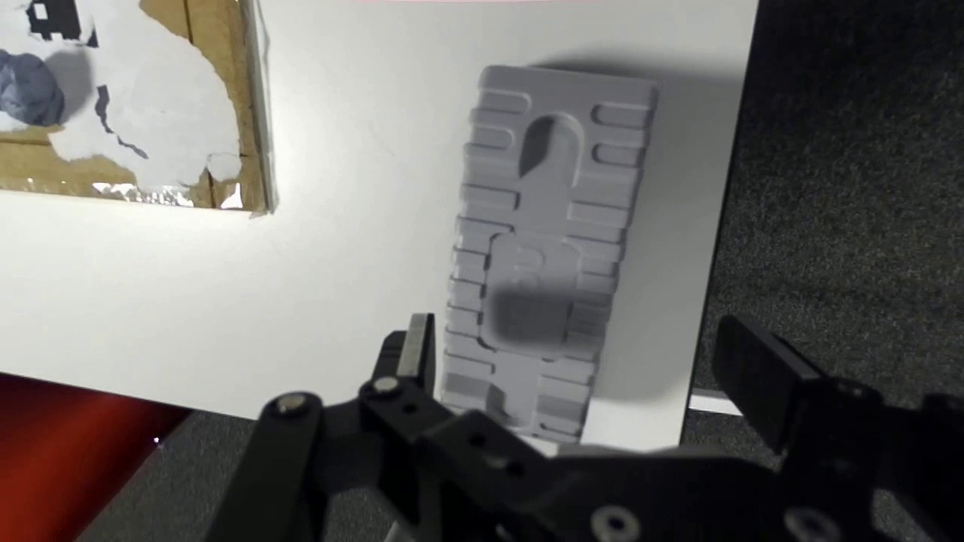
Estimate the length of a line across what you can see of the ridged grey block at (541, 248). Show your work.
Physical size ~ 5.1 cm
Opposite edges: (456, 231), (619, 264)
Size in pixels = sqrt((619 - 456)**2 + (264 - 231)**2) = 166 px
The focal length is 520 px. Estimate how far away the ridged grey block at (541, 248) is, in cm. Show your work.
Depth = focal length * physical size / size in pixels = 520 * 5.1 / 166 = 16.0 cm
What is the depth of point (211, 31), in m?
0.22
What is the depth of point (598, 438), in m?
0.24
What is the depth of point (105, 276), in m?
0.28
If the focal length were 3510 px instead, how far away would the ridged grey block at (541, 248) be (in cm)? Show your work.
Depth = focal length * physical size / size in pixels = 3510 * 5.1 / 166 = 107.8 cm
